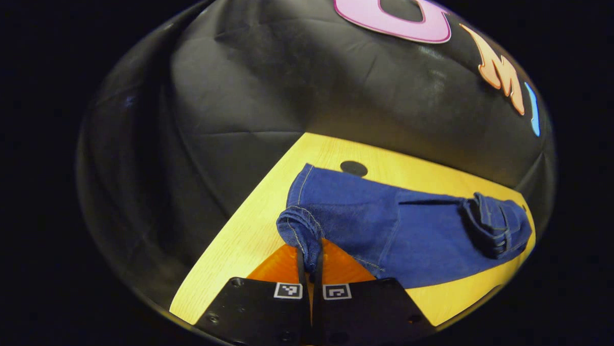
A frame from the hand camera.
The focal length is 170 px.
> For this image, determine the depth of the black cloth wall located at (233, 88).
32.1 centimeters
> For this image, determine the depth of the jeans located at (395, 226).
18.8 centimeters
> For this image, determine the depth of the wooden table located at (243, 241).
17.3 centimeters
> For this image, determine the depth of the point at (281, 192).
25.3 centimeters
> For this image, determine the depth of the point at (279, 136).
42.3 centimeters
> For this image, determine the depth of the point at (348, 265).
8.9 centimeters
